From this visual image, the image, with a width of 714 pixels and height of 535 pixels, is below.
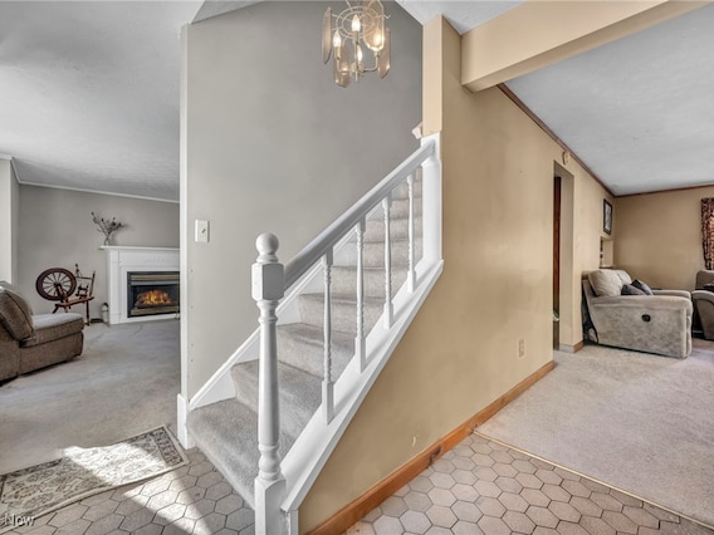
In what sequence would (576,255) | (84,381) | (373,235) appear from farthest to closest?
(576,255), (84,381), (373,235)

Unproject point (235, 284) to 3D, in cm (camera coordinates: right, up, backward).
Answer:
(-73, -10, -209)

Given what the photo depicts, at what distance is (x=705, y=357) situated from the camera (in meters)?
3.43

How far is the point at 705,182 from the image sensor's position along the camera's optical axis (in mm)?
4800

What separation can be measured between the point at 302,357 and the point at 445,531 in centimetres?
95

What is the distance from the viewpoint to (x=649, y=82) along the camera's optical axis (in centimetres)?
214

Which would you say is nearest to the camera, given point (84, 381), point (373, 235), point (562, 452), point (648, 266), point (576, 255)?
point (562, 452)

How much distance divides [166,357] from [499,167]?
360 cm

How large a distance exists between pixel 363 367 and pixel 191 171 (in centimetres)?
142

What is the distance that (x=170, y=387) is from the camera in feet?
8.96

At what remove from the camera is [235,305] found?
210 cm

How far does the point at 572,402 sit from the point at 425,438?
140 cm

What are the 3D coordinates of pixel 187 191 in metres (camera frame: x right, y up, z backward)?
(-0.92, 0.41, -1.89)

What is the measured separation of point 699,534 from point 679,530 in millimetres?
60

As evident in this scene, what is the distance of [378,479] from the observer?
1.43 m

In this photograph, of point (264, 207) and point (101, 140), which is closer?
point (264, 207)

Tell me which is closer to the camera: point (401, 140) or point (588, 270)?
point (401, 140)

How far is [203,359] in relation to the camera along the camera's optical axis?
6.43 ft

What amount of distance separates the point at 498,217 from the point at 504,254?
10.3 inches

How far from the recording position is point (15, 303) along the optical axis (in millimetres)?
2945

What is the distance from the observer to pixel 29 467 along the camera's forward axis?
1.71 meters

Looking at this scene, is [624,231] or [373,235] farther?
[624,231]

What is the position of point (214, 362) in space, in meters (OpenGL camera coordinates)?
(-0.82, -0.55, -2.00)
